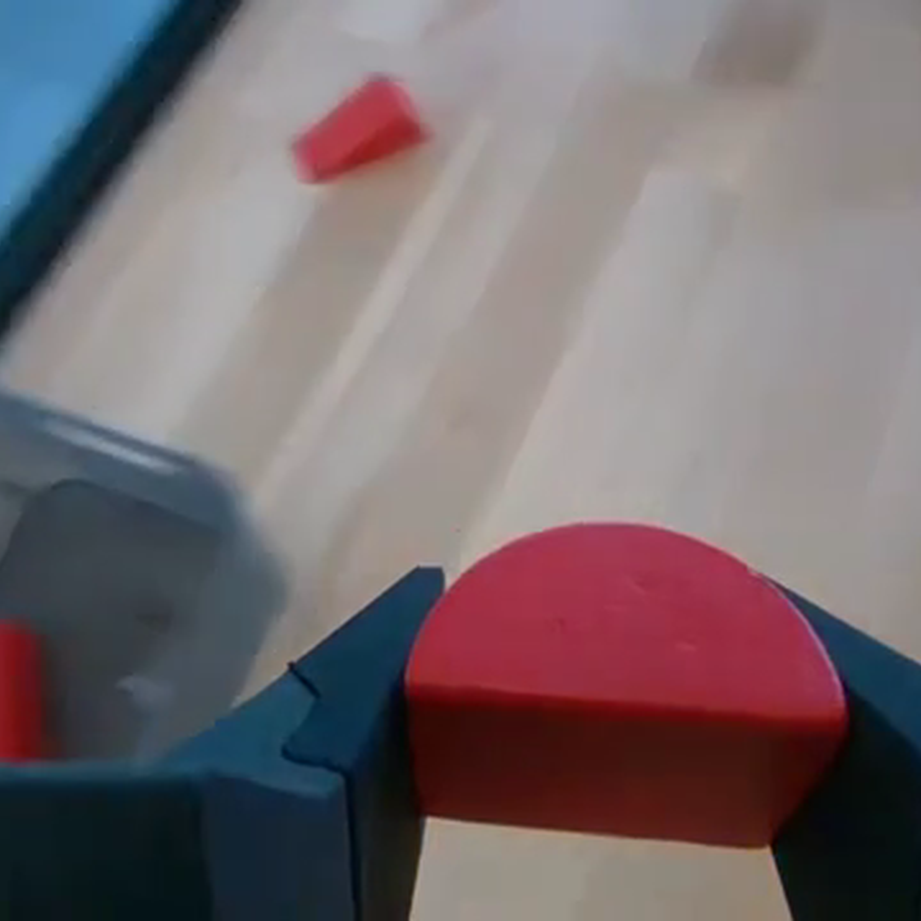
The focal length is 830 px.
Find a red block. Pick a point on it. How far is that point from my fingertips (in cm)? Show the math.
Where the fingertips would meet: pixel (585, 613), depth ~ 11.0 cm
Red block: pixel (622, 686), depth ~ 7.4 cm
Ahead = object depth - fingertip depth = 7.4 - 11.0 = -3.6 cm
Right of the fingertips ~ 0.0 cm
Down from the fingertips ~ 0.1 cm
Straight-line distance = sqrt(ahead**2 + right**2 + down**2) = sqrt((-3.6)**2 + 0.0**2 + 0.1**2) = 3.6 cm
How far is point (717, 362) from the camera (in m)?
0.385
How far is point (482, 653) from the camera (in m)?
0.076
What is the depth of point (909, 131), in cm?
42.8
